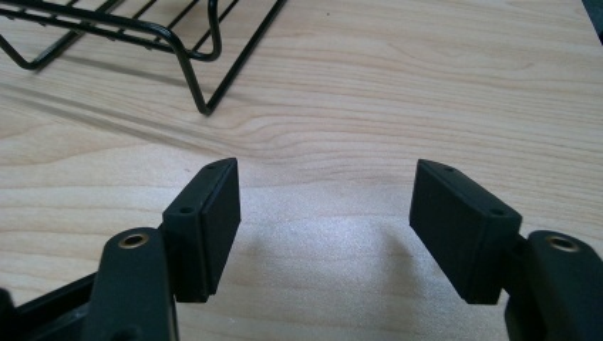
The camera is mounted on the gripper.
pixel <464, 263> z-depth ... 74 millimeters
far object pixel <26, 17> vs pixel <175, 243> ... pixel <26, 17>
measured depth of pixel <135, 181> ... 129 millimeters
pixel <351, 122> camera distance ... 145 millimeters
